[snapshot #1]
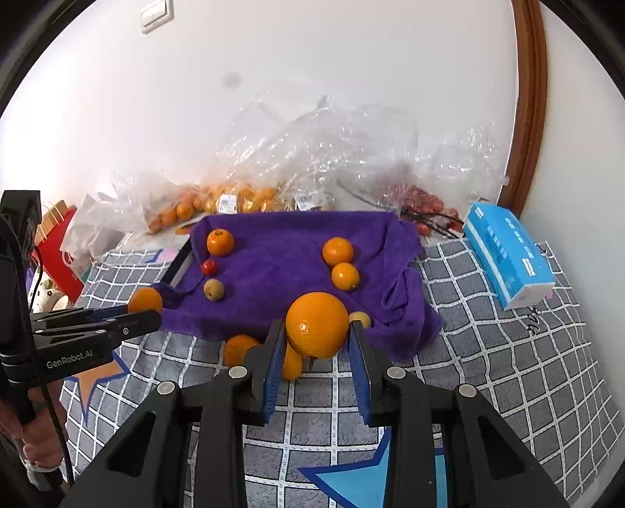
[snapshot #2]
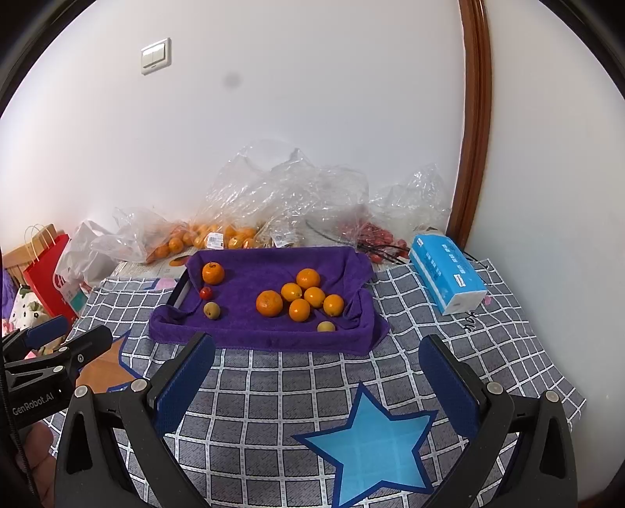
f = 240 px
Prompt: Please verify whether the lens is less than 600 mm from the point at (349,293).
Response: yes

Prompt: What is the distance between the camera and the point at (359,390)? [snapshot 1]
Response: 79 mm

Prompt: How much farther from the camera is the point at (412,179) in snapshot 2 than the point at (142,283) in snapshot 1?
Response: 160 mm

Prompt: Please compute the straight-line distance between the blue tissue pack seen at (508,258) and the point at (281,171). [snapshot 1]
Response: 393 mm

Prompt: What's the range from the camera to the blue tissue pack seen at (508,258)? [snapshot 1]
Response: 228 mm

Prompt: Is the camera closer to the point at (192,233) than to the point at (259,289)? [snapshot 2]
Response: no

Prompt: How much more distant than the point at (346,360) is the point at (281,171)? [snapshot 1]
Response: 188 mm

